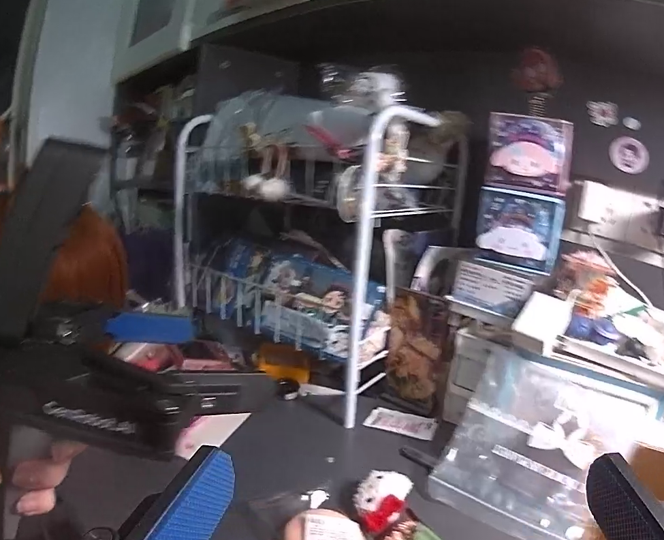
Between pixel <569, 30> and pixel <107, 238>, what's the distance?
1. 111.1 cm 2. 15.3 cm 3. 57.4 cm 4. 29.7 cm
3. 57.4 cm
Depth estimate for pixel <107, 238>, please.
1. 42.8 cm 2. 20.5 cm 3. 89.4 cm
1. 42.8 cm
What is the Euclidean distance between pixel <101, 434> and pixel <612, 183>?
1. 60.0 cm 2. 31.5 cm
1. 60.0 cm
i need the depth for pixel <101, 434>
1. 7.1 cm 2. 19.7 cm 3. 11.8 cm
3. 11.8 cm
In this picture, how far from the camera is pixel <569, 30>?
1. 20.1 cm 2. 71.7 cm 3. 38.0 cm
3. 38.0 cm
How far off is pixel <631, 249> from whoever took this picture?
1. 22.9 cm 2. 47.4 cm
2. 47.4 cm
